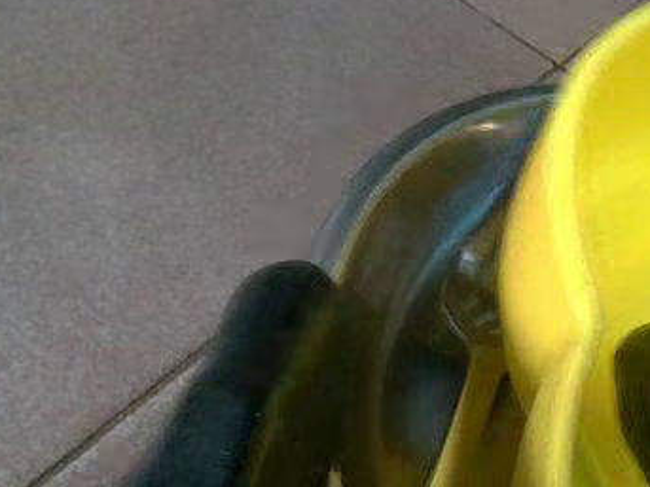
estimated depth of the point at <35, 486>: 13 centimetres
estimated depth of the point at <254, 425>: 7 centimetres
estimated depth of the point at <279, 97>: 19 centimetres
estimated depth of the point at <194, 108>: 18 centimetres
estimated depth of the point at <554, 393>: 8 centimetres
